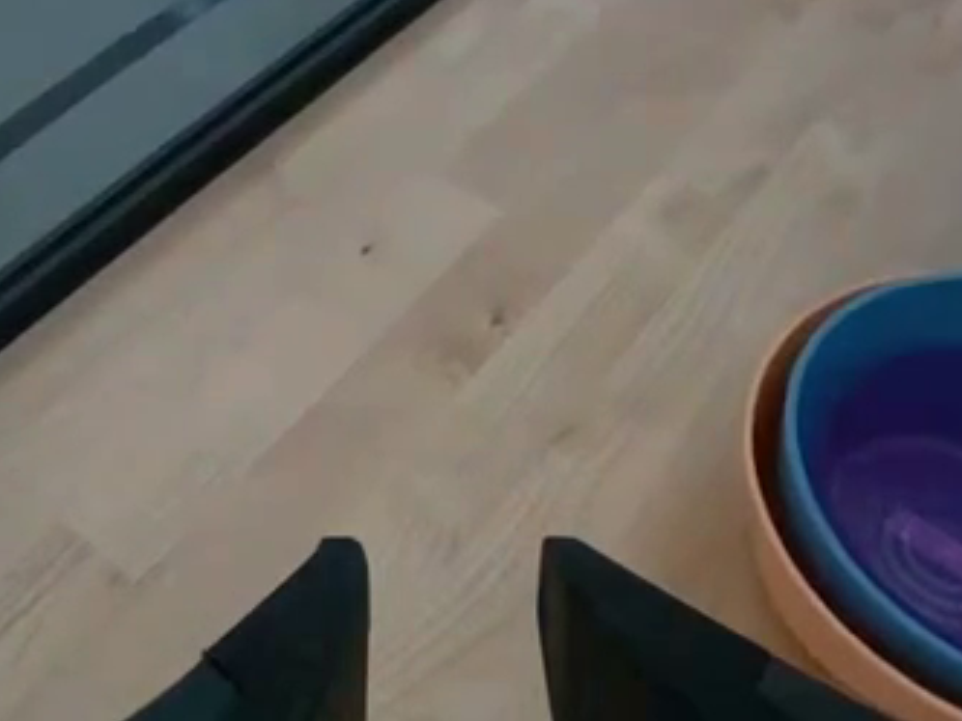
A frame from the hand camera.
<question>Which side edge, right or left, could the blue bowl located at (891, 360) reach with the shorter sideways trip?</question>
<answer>right</answer>
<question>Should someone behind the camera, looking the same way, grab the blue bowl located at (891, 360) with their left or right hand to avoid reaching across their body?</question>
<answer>right</answer>
